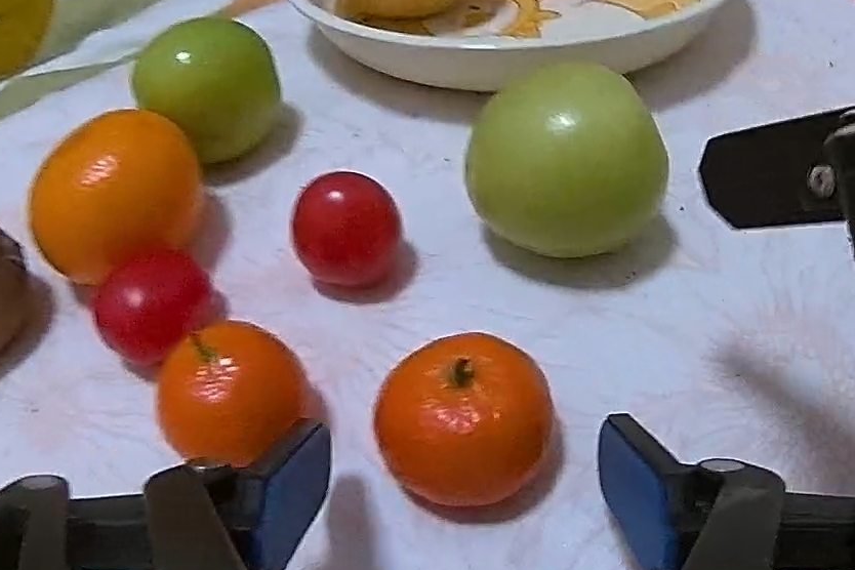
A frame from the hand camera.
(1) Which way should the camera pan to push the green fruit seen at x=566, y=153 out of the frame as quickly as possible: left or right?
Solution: left
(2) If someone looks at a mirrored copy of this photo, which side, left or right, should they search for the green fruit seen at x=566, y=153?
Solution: left
